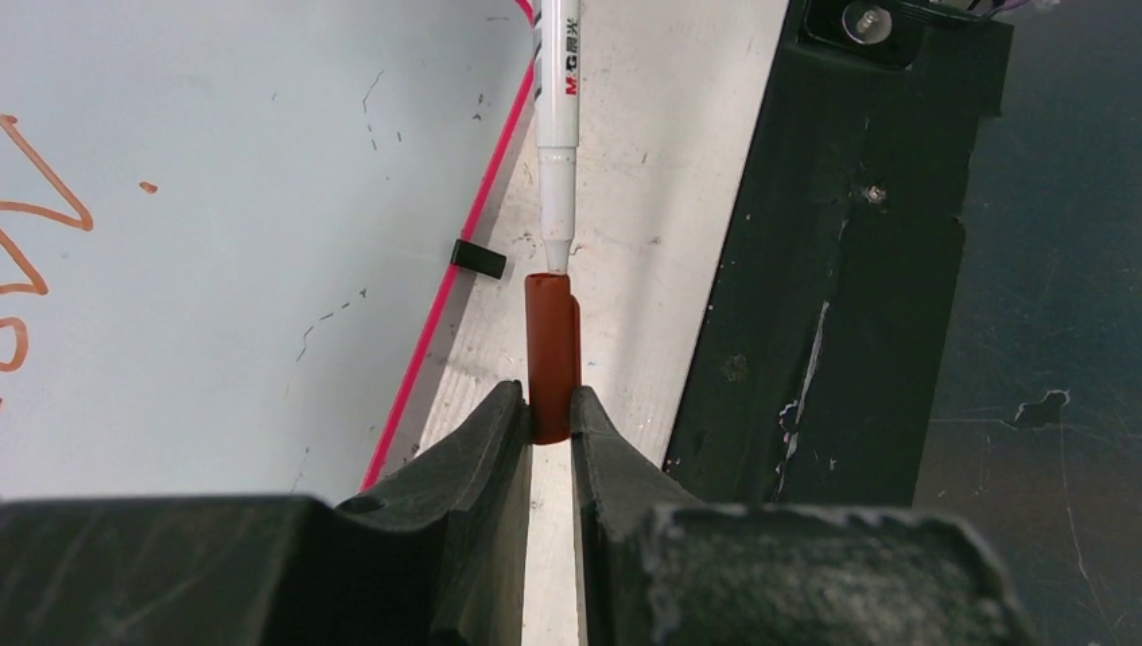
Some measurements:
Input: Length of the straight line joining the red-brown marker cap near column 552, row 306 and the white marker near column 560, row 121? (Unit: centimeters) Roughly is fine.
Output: Close to 4 cm.
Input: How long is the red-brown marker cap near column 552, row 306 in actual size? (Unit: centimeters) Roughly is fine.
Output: 4 cm.
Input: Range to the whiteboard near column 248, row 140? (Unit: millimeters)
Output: About 227 mm.
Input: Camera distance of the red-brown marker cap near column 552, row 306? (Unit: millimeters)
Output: Depth: 137 mm.
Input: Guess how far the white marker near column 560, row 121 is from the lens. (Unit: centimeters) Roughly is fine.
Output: 13 cm, roughly.
